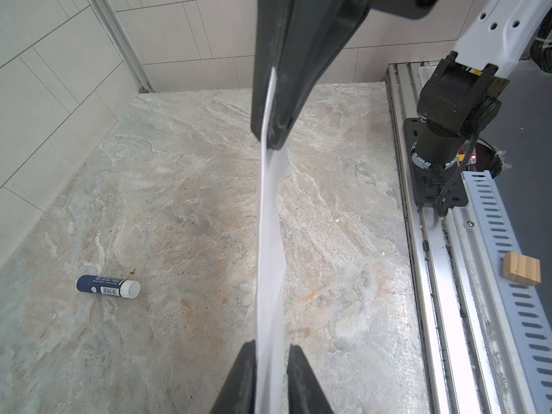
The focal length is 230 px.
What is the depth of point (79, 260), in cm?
42.1
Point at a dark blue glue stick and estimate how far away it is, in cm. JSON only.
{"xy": [112, 286], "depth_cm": 35.4}
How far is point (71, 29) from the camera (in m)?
0.546
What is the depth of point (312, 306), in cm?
32.1
